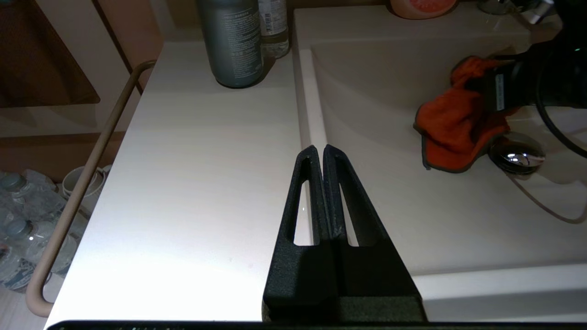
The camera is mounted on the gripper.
How far away from the viewer does the towel near (453, 121) sit in centimeters?
Answer:
41.5 cm
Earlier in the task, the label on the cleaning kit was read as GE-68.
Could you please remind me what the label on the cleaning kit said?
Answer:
GE-68
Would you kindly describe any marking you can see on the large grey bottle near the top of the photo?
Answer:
It has small, light-coloured printed text on its side.
What's the length of the vector from the towel near (453, 121) to the counter near (201, 183) in centimeters?
Answer:
35.6 cm
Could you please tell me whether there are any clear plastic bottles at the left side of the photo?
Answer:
Yes, there are several clear plastic bottles at the lower left.
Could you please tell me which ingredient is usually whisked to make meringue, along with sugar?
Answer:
Egg whites
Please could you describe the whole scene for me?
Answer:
A black two-fingered gripper points forward over a white countertop beside a pale basin. Bottles stand at the back of the counter, and a second dark device at the right is by an orange-red cloth in the basin. Clear plastic bottles and a cup can be seen below a rail on the left.
